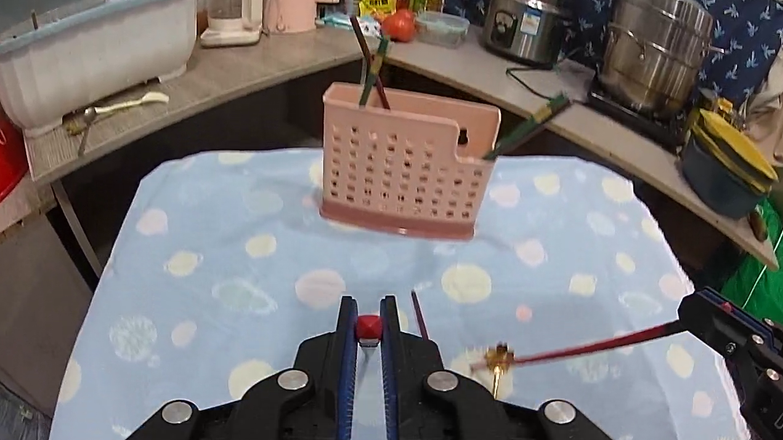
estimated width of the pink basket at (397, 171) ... 17.9 centimetres
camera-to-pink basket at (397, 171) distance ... 39.5 centimetres
